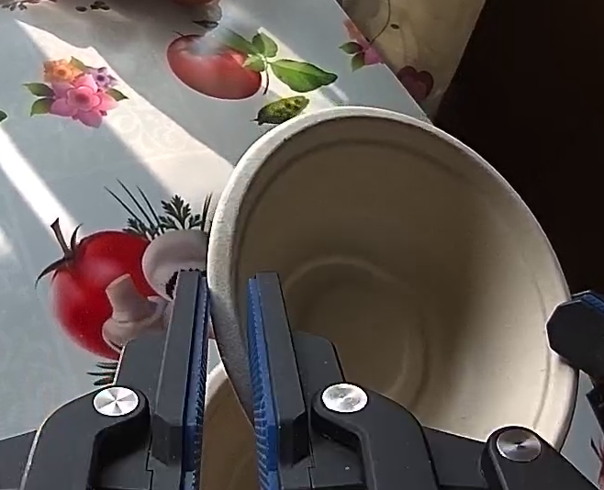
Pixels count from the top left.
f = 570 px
From the lens, the spot at pixel (449, 339) is about 20.2 cm away.
The spot at pixel (571, 428) appears at a camera distance of 33.3 cm.
The estimated depth of the spot at pixel (86, 122) from the camera is 29.2 cm.
When the spot at pixel (2, 485) and the spot at pixel (520, 213) are compared by distance to the camera, the closer is the spot at pixel (2, 485).
The range from the camera to the spot at pixel (361, 405) is 8.6 cm.
The spot at pixel (443, 68) has a depth from the camera of 59.0 cm.
